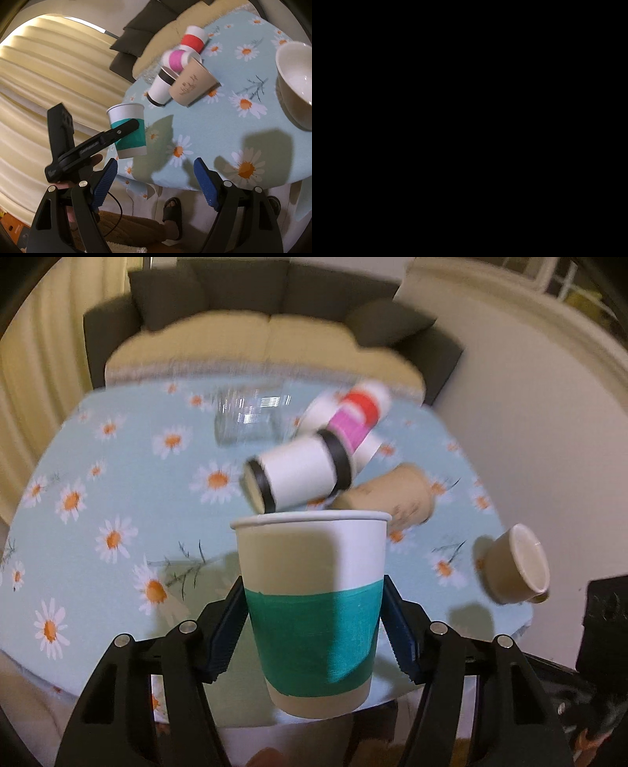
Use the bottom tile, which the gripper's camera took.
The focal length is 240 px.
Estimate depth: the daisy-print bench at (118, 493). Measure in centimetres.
20.3 centimeters
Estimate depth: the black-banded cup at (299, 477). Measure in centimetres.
20.6 centimeters
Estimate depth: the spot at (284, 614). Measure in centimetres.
8.0 centimeters
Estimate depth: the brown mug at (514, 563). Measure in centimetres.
20.5 centimeters
